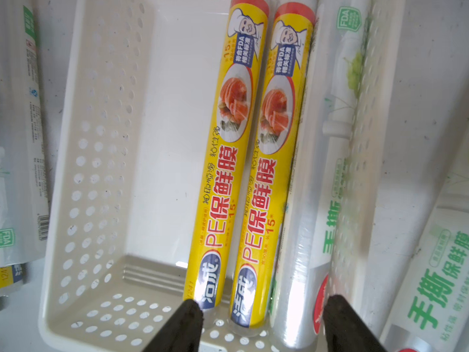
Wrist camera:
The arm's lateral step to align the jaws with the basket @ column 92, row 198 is 16.1 cm to the left.
